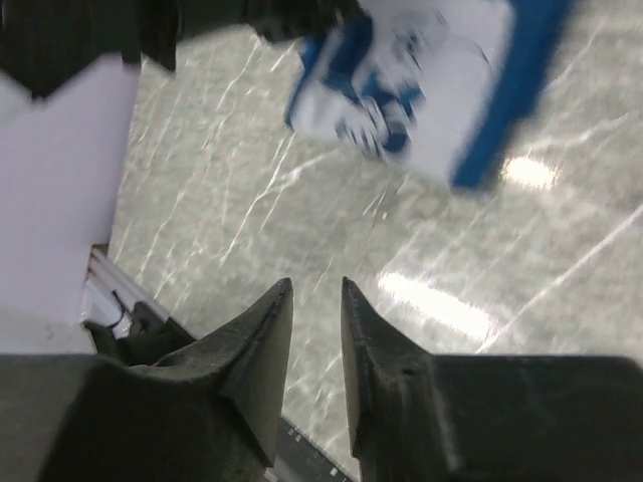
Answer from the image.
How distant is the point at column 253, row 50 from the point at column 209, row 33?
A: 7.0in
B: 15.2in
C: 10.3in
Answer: C
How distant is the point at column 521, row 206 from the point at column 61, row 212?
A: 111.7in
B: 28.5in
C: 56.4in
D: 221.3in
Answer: B
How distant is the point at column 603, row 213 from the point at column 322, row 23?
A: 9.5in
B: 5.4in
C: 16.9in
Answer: A
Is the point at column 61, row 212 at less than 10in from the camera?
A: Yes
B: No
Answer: B
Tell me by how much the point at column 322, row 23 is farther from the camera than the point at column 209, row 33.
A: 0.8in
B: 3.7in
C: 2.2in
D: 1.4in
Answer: C
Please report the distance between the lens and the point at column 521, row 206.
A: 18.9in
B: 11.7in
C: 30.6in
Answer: B
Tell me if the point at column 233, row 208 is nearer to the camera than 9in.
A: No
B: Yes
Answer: A
